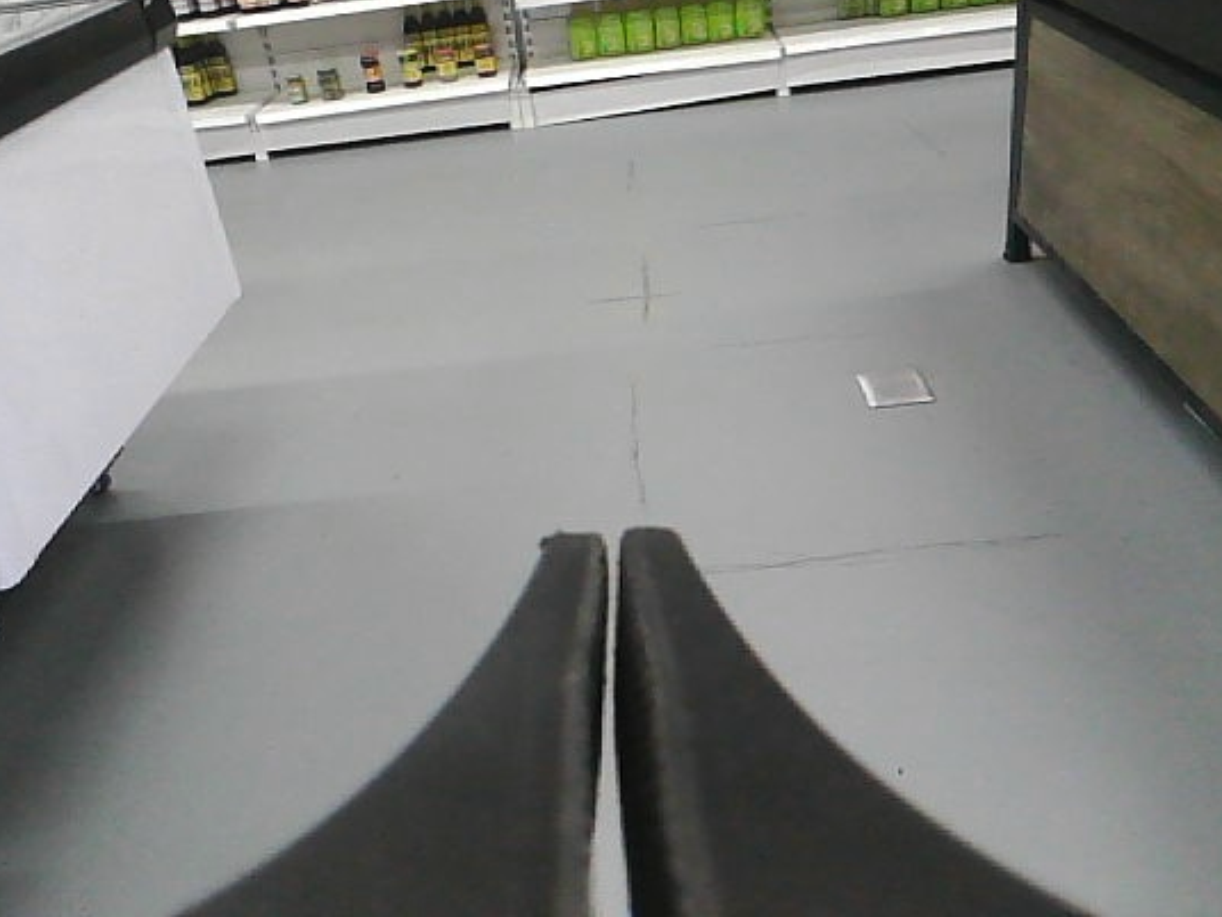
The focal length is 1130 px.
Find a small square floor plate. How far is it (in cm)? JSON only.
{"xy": [894, 386], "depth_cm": 202.8}
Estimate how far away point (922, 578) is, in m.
1.553
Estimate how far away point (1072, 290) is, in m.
2.278
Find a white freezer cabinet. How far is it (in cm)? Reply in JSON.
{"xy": [42, 279], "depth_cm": 134.3}
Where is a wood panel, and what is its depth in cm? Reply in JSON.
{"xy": [1157, 197], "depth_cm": 170.8}
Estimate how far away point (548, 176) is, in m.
3.418
